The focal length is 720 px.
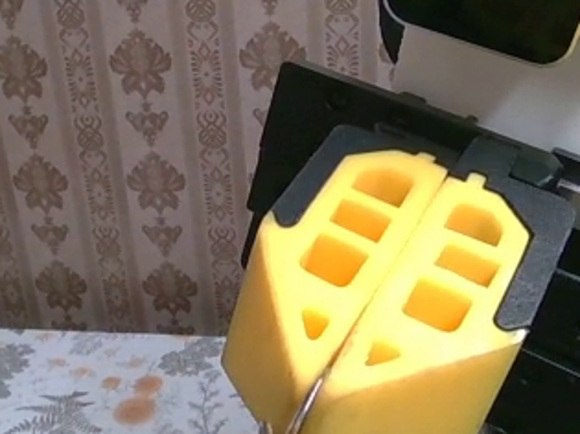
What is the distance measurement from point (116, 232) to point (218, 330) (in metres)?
0.170

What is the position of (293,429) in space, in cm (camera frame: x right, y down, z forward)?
(0.0, 3.2, 10.8)

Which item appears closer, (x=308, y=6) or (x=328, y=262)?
(x=328, y=262)

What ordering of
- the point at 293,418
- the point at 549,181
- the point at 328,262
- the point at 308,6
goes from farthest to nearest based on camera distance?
the point at 308,6, the point at 549,181, the point at 328,262, the point at 293,418

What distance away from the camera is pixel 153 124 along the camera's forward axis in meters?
0.774

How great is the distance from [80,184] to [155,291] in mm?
156

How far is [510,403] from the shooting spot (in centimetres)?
17.8

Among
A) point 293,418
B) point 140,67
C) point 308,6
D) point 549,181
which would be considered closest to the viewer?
point 293,418

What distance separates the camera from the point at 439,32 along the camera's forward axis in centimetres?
16.0

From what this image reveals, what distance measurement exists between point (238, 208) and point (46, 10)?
11.57 inches

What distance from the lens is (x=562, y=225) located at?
0.140 meters

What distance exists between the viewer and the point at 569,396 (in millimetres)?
172

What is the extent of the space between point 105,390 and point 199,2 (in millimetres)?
401

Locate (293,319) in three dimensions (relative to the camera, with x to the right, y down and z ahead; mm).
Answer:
(0, 16, 116)

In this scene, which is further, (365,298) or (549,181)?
(549,181)

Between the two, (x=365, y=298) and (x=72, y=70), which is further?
(x=72, y=70)

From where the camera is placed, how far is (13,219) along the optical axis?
33.33 inches

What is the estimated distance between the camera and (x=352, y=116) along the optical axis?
0.176 meters

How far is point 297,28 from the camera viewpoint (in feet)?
2.339

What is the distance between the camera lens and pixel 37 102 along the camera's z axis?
30.74 inches

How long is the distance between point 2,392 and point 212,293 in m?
0.258

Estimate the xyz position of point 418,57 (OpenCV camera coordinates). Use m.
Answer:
(0.032, -0.039, 0.179)

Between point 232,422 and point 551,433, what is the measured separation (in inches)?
20.35
